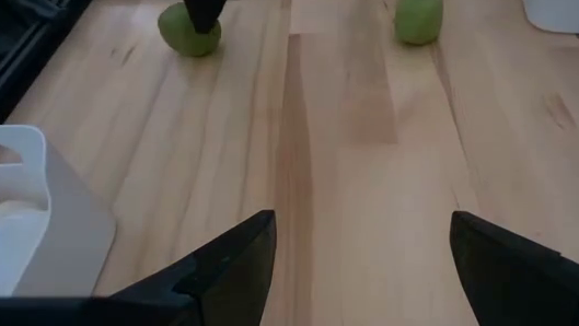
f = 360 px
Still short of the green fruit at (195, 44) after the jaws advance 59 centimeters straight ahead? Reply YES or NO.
NO

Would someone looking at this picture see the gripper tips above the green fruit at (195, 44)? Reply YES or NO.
NO

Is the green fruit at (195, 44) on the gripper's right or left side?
left

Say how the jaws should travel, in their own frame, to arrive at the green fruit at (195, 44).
left 14.5 centimeters; up 5.1 centimeters; forward 25.5 centimeters

